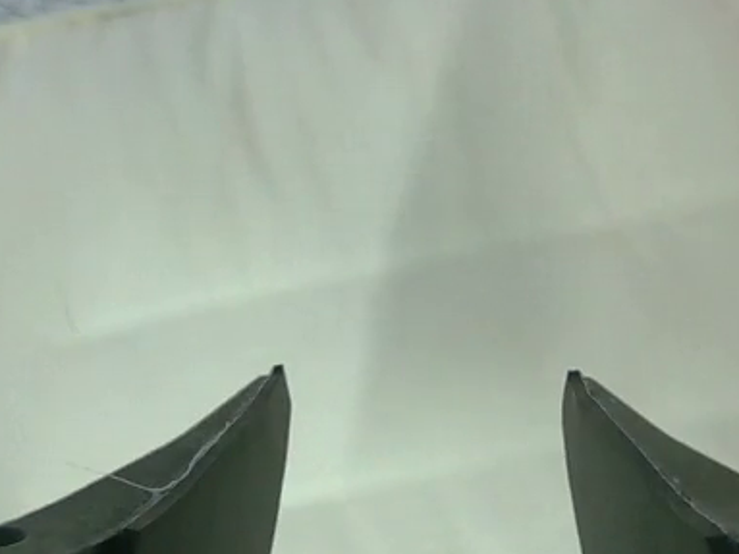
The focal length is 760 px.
Estimate how far from the lens the spot at pixel [257, 531] is. Use a full sentence.
The spot at pixel [257, 531] appears at a camera distance of 12.4 cm.
Out of the spot at pixel [247, 551] and the spot at pixel [616, 143], which one is the farther away? Use a full sentence.
Of the spot at pixel [247, 551] and the spot at pixel [616, 143], the camera is farther from the spot at pixel [616, 143].
i need the depth for the spot at pixel [170, 452]
Use a full sentence.
By my estimate, the spot at pixel [170, 452] is 10.6 cm from the camera.
